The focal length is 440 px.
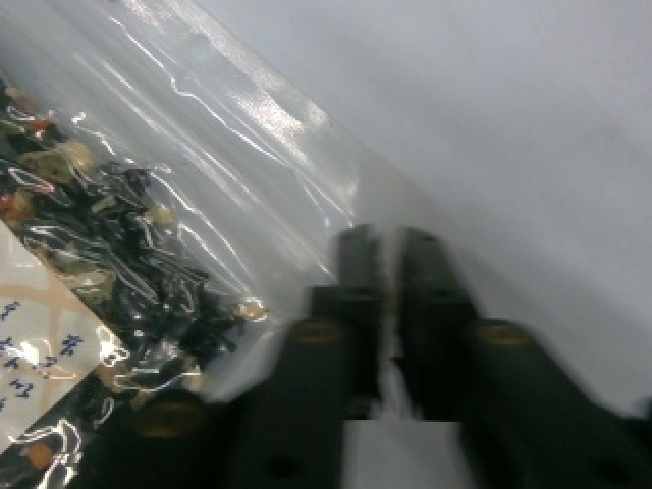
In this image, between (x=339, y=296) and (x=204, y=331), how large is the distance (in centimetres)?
2.8

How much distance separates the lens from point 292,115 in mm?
121

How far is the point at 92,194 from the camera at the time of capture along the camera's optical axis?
0.288ft

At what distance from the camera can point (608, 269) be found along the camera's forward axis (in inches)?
4.46

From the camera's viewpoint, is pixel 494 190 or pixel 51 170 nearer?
pixel 51 170

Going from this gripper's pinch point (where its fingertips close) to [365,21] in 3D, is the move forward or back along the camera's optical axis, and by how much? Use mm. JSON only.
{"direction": "forward", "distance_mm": 20}

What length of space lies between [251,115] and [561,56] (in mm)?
93

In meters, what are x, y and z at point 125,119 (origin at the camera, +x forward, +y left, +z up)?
(0.098, 0.044, 0.028)

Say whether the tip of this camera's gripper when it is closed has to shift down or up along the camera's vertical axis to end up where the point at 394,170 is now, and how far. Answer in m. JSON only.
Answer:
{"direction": "up", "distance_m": 0.026}

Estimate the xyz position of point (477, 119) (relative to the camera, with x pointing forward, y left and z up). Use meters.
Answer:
(0.124, -0.043, 0.035)

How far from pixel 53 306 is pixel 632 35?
16.6 cm

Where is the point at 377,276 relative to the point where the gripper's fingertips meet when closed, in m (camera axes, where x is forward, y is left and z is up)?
(-0.030, 0.003, 0.000)

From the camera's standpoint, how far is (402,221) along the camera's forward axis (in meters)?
0.10

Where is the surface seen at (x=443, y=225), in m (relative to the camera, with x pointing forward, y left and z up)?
(0.116, -0.031, 0.005)

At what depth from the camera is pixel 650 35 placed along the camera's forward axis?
129 millimetres

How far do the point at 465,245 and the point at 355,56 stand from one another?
0.208 feet

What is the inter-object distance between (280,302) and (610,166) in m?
0.10

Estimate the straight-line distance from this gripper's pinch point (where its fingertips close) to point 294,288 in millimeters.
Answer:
26

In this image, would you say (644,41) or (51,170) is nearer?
(51,170)

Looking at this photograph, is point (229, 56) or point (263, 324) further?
point (229, 56)

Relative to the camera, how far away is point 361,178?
0.10m

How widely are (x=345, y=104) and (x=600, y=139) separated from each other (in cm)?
7.2

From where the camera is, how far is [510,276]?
0.11 meters

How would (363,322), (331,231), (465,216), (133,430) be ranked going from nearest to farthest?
(133,430) → (363,322) → (331,231) → (465,216)

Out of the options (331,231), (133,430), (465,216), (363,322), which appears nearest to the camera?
(133,430)

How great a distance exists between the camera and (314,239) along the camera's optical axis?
0.10 metres

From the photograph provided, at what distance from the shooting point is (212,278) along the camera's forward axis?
9.1 centimetres
